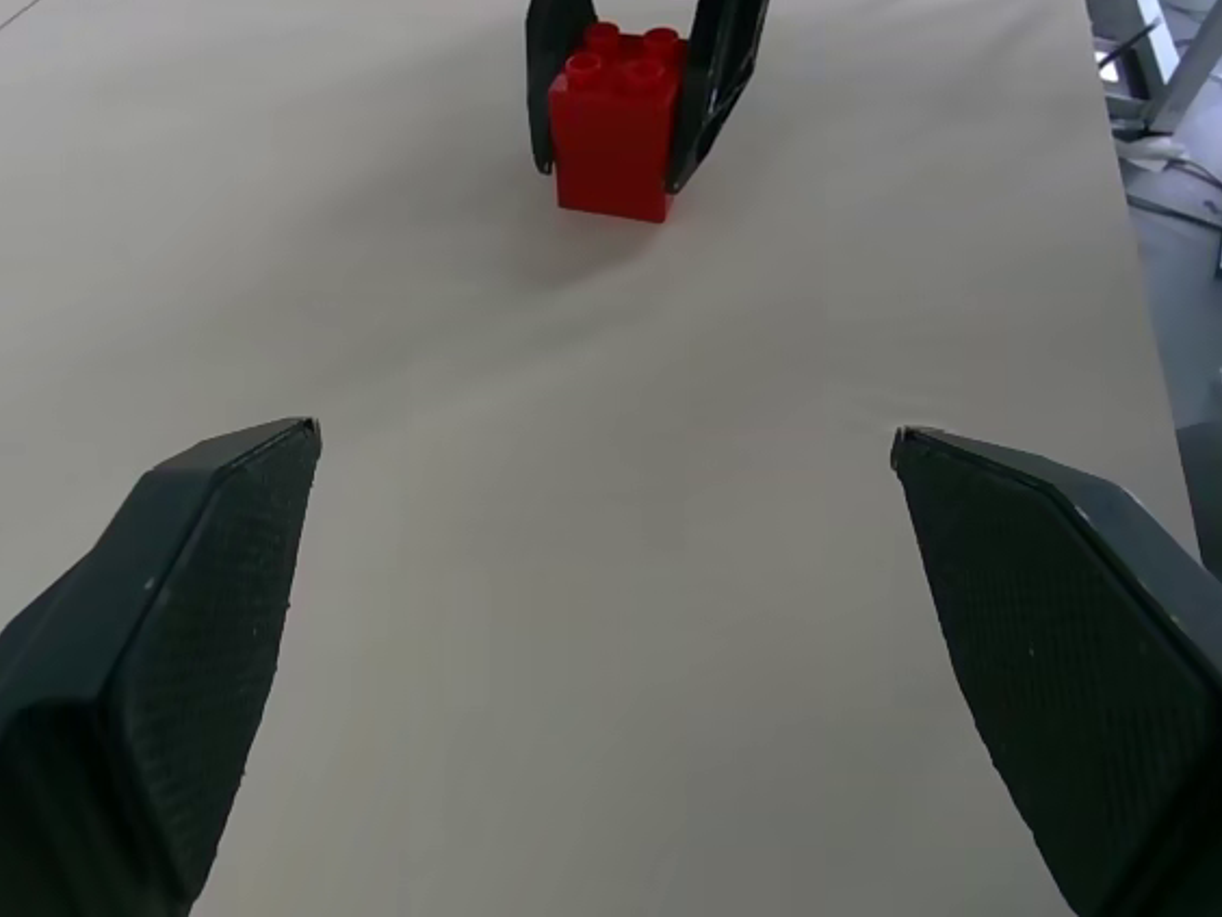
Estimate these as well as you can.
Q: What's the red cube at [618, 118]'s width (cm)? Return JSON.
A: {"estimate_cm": 3.4}
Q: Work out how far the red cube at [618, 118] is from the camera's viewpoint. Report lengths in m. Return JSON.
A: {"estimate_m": 0.221}
